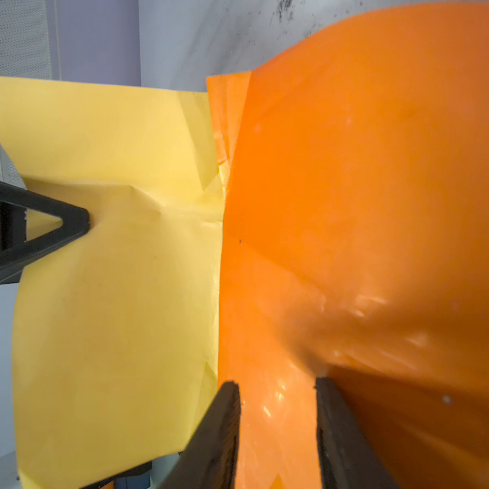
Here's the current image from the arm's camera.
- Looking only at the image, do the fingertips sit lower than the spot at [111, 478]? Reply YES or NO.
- NO
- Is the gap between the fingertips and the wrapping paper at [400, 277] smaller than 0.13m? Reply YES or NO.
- YES
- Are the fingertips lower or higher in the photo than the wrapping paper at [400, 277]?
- lower
